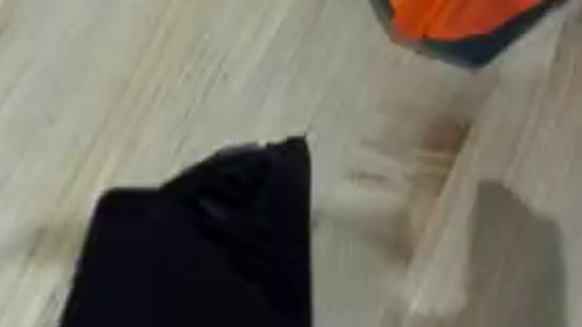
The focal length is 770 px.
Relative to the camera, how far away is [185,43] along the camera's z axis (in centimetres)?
37.3

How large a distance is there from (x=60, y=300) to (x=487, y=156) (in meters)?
0.21

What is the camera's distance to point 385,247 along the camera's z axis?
1.189ft

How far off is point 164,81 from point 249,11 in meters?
0.05

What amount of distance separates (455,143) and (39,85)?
20.0 cm

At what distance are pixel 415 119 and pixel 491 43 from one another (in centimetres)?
5.3

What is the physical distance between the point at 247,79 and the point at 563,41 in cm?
15.9

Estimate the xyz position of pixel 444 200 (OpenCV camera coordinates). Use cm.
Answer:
(7.3, 1.7, 36.6)

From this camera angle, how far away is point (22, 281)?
0.35 meters

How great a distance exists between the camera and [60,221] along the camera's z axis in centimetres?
35.9

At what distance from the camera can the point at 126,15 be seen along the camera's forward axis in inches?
14.70

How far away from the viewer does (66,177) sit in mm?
362

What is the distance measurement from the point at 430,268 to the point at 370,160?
0.06 meters

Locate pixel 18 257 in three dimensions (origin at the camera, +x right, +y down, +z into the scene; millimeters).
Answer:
(-122, 42, 356)

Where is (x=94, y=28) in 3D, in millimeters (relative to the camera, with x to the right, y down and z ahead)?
(-95, -65, 372)

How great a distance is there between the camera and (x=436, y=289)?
1.182ft

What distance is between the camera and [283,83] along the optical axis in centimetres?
37.2

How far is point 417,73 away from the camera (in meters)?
0.38
